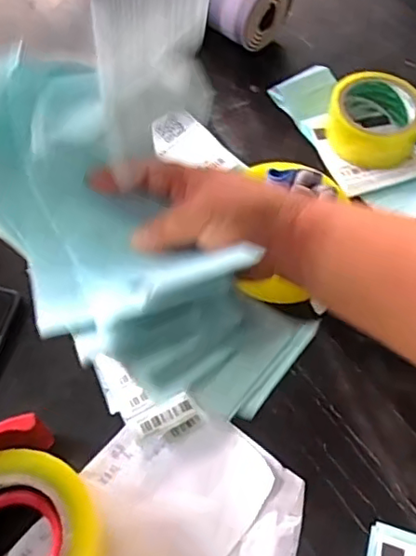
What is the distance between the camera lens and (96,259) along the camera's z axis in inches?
15.51

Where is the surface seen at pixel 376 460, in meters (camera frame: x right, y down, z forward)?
(0.131, 0.142, 0.458)

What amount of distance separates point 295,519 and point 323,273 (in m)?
0.186

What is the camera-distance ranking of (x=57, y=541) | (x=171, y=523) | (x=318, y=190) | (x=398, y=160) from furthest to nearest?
(x=398, y=160), (x=318, y=190), (x=171, y=523), (x=57, y=541)

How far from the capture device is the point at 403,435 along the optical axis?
0.464 m

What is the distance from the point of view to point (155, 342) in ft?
1.151

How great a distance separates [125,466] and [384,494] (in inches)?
7.75

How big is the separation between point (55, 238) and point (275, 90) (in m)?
0.349

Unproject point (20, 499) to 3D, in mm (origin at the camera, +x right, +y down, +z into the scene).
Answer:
(-125, 149, 420)

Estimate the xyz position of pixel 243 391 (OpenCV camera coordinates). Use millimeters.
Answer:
(22, 70, 370)

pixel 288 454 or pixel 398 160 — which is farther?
pixel 398 160

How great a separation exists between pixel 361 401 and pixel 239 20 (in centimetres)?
44.9

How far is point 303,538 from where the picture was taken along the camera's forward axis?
1.423 ft

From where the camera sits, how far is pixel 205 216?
0.376 meters

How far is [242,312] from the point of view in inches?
14.86

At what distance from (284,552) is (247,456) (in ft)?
0.228

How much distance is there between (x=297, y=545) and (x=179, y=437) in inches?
4.53

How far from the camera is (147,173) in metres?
0.396

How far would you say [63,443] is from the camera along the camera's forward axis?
47.4 cm

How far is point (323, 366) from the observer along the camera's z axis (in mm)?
494

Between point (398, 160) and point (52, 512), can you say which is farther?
point (398, 160)

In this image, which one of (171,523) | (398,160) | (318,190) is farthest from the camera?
(398,160)

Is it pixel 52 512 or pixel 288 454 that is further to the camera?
pixel 288 454
